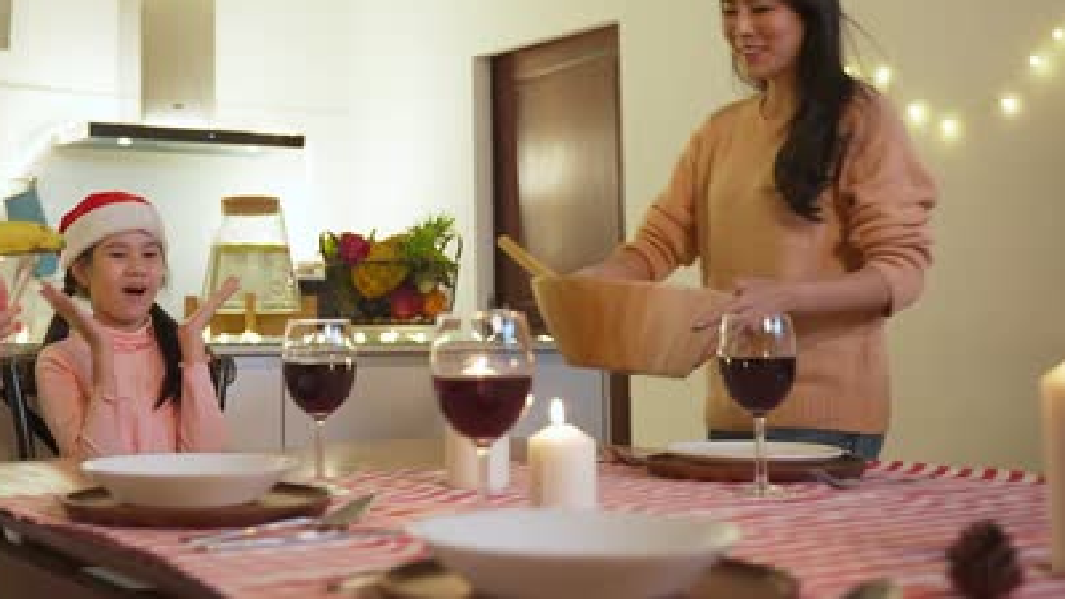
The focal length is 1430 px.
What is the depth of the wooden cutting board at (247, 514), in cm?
113.5
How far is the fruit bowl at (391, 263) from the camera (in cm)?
301.8
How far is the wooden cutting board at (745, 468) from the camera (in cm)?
139.6
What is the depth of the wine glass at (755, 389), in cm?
131.1
